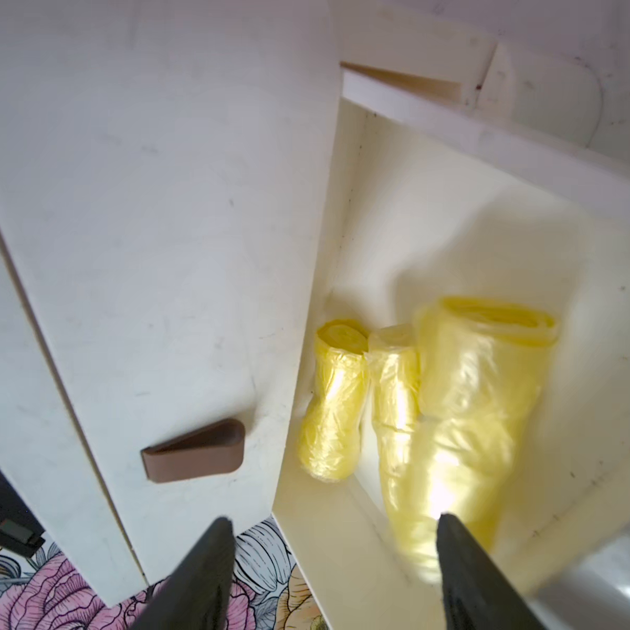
Move the end effector until it points at the yellow roll @ (393, 361) — how far in each direction, sideways and vertical?
A. left by 0.024 metres, up by 0.010 metres
B. right by 0.024 metres, up by 0.010 metres
B.
Could you work out how far sideways the hand has to go to line up with the brown handle?
A. right by 0.050 metres
B. left by 0.050 metres
B.
How much reach is still needed along the approach axis to get level with the brown handle?
A. 0.088 metres
B. 0.040 metres
C. 0.194 metres
B.
Measured only along the gripper's pointing direction, how far away from the fingertips is the yellow roll @ (393, 361)?
A. 0.108 metres
B. 0.064 metres
B.
